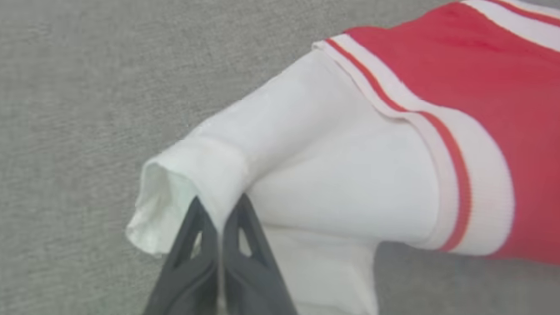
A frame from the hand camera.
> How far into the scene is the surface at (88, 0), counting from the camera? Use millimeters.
222 mm
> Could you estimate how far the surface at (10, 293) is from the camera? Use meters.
0.145 m
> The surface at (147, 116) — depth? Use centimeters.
18.6 cm
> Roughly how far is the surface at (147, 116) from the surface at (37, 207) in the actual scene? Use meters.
0.062 m
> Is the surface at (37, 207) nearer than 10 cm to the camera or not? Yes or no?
no
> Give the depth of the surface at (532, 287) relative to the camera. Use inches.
6.5 in
